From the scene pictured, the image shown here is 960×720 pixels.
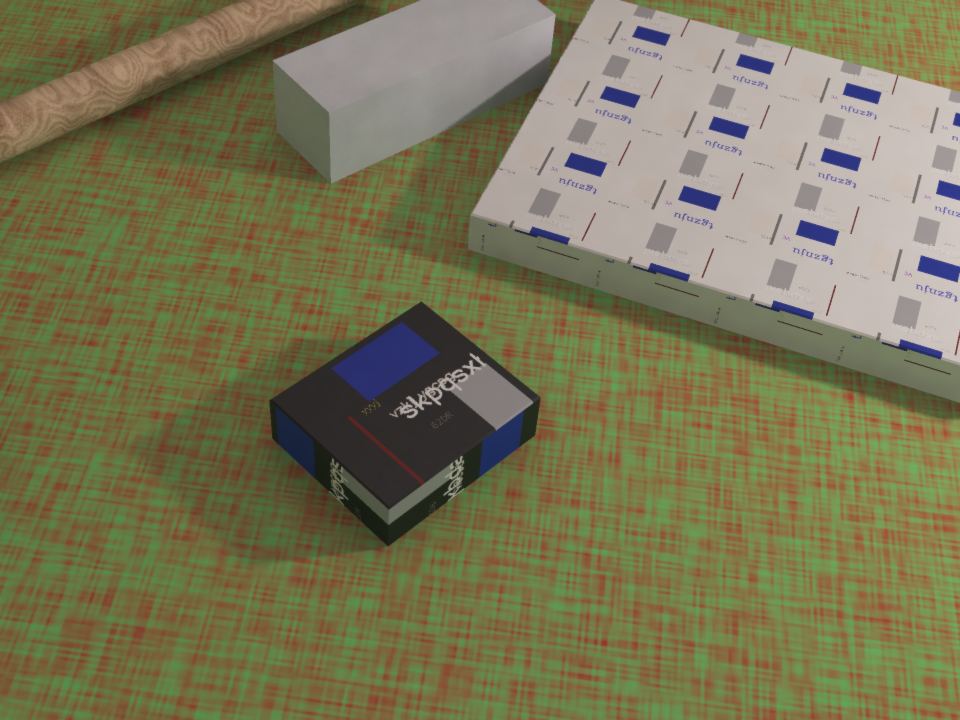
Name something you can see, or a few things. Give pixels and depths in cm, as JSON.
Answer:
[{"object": "block", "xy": [408, 78], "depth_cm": 65.5}]

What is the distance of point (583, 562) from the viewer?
536 mm

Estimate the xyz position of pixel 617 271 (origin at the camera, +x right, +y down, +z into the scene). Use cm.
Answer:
(6.1, -3.9, 61.8)

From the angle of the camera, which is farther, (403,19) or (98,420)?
(403,19)

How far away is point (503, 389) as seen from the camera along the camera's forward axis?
556mm

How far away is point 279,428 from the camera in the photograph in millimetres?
553

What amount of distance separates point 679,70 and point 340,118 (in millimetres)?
179

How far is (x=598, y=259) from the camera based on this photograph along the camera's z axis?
617mm

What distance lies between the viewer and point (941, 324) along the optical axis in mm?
599

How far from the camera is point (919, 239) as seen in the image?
633 mm

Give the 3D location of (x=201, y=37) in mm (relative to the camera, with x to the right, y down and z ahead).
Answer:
(-138, -160, 697)

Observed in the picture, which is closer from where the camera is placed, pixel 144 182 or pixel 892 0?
pixel 144 182

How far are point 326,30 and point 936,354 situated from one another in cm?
36.0

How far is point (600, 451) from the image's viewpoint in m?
0.57

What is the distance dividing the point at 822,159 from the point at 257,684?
14.27 inches

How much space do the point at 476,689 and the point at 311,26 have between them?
39.6 centimetres

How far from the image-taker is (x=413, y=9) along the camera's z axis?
2.267 ft
